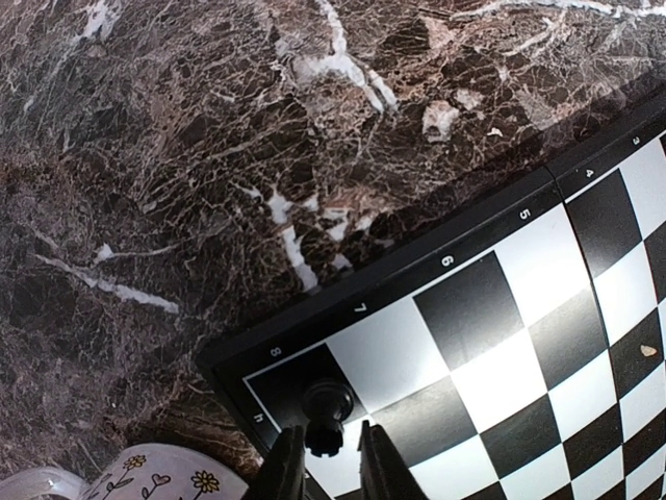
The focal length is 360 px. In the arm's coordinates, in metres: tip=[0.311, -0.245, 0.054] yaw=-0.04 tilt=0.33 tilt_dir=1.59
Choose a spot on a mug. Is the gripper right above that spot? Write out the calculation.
Mug: at (151, 471)
Going straight down, the gripper lands at: (333, 433)
Offset right in the image ~ -0.076 m
Offset up in the image ~ -0.038 m
Image right, in the arm's axes = (cos(yaw), sin(yaw)) = (cos(-0.04), sin(-0.04)) = (0.999, -0.040)
Image up, in the arm's axes = (-sin(yaw), cos(yaw)) = (0.040, 0.999)
Move = offset right * image right + offset up * image up = -0.076 * (0.999, -0.040) + (-0.038) * (0.040, 0.999) = (-0.077, -0.035) m
Target = tip + move = (0.311, -0.245) + (-0.077, -0.035) = (0.234, -0.280) m
Length of the move = sqrt((-0.077)**2 + (-0.035)**2) = 0.085 m
Lined up (within 0.02 m)? 0.085 >= 0.02, so no
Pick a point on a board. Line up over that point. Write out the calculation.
Board: at (501, 343)
Going straight down, the gripper lands at: (333, 433)
Offset right in the image ~ 0.058 m
Offset up in the image ~ 0.019 m
Image right, in the arm's axes = (cos(yaw), sin(yaw)) = (cos(-0.04), sin(-0.04)) = (0.999, -0.040)
Image up, in the arm's axes = (-sin(yaw), cos(yaw)) = (0.040, 0.999)
Move = offset right * image right + offset up * image up = 0.058 * (0.999, -0.040) + 0.019 * (0.040, 0.999) = (0.059, 0.017) m
Target = tip + move = (0.311, -0.245) + (0.059, 0.017) = (0.370, -0.228) m
Length of the move = sqrt(0.059**2 + 0.017**2) = 0.061 m
Already lined up (within 0.02 m)? 0.061 >= 0.02, so no
